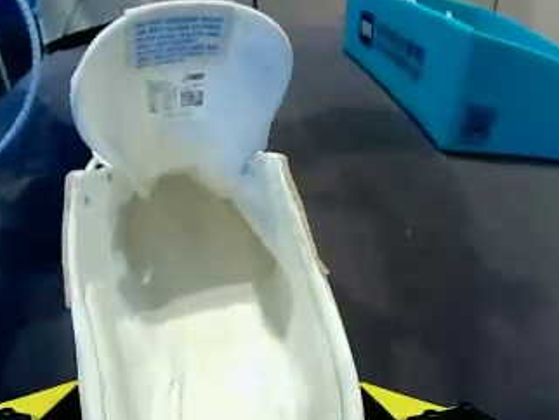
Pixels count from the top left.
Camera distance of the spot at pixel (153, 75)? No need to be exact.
roughly 11 centimetres
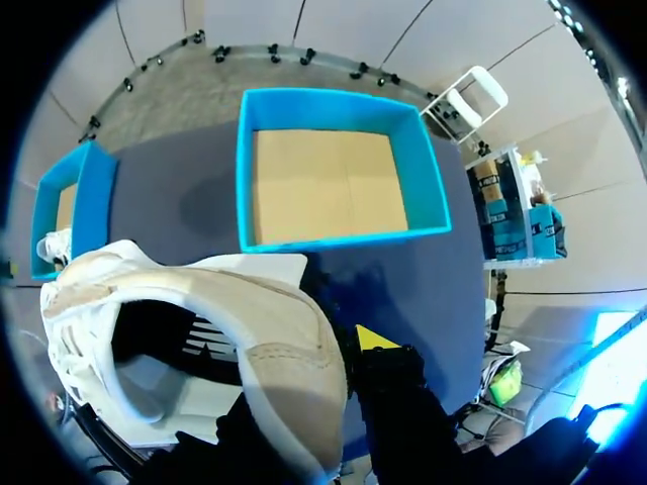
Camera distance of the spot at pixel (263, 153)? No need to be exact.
roughly 41 centimetres
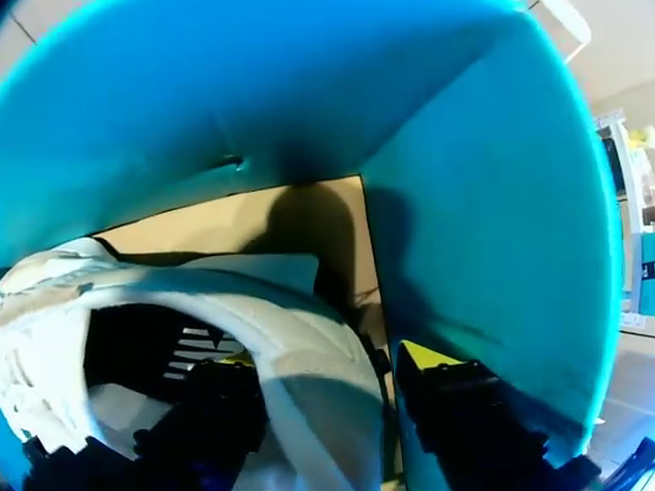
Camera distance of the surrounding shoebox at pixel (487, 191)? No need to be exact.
roughly 6 centimetres
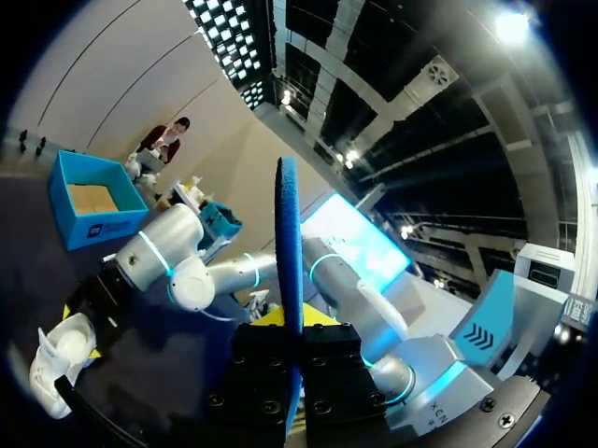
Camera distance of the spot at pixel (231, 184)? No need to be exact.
roughly 235 centimetres
